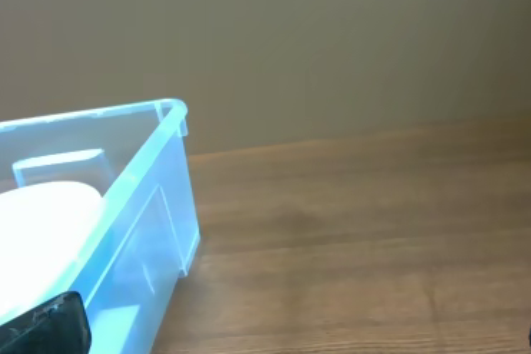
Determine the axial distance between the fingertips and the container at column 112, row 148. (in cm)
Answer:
Roughly 32.4cm ahead of the tips.
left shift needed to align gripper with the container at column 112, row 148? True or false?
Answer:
True.
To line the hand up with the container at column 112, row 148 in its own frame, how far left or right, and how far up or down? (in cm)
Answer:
It's 20.0cm left and 11.2cm down in the gripper's frame.
